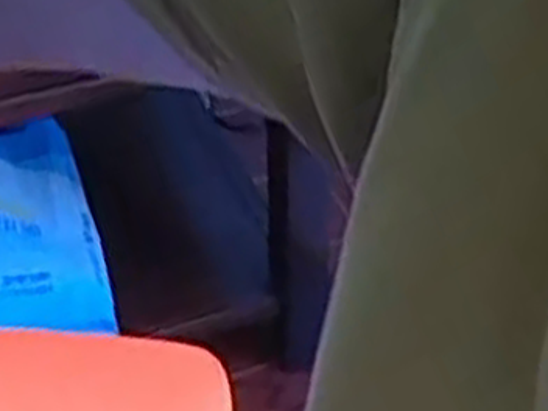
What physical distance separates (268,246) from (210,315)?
0.300ft

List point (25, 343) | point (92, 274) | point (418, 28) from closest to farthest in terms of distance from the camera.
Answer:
point (418, 28), point (25, 343), point (92, 274)

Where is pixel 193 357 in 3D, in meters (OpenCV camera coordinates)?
(-0.071, 0.136, 1.072)

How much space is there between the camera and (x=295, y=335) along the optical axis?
126.7cm

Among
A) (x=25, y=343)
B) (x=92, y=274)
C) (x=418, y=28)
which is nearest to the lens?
(x=418, y=28)

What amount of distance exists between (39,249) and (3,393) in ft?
0.763

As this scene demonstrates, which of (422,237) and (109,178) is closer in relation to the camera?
(422,237)

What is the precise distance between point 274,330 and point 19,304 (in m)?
0.267

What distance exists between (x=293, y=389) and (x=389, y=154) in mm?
1056

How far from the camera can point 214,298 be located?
1.239m

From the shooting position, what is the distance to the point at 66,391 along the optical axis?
103.3cm

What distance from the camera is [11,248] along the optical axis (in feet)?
4.011

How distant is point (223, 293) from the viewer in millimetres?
1241

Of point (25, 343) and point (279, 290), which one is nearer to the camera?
point (25, 343)

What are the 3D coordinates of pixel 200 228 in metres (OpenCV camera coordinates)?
(-0.077, 0.024, 1.255)

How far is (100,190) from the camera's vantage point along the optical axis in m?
1.275

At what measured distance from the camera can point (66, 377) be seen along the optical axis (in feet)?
3.420

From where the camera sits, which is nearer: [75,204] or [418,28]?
[418,28]

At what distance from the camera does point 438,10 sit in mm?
227

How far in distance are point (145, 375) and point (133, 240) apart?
244mm

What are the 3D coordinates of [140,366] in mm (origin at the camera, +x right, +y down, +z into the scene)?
(-116, 142, 1061)

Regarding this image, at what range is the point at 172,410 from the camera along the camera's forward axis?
1.034m

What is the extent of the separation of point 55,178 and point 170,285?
0.165 m
